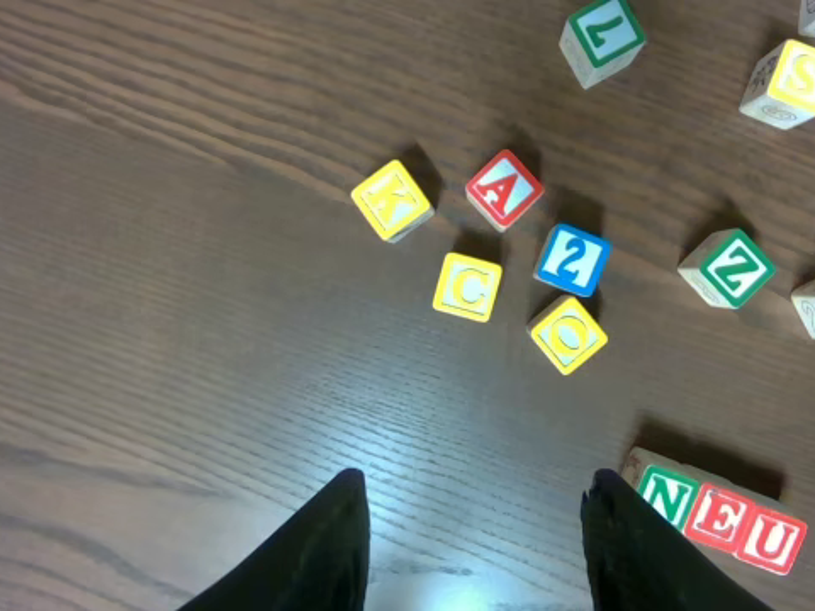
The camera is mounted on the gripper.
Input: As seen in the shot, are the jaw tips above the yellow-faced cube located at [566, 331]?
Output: no
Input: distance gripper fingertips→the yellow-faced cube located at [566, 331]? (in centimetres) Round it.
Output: 19
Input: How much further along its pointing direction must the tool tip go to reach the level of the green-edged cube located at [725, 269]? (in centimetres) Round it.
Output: 19
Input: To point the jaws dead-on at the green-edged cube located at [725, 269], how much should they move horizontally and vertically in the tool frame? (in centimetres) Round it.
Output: right: 13 and down: 3
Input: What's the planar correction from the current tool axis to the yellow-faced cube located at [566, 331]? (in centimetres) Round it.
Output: right: 5 and down: 6
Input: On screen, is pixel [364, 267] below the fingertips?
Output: no
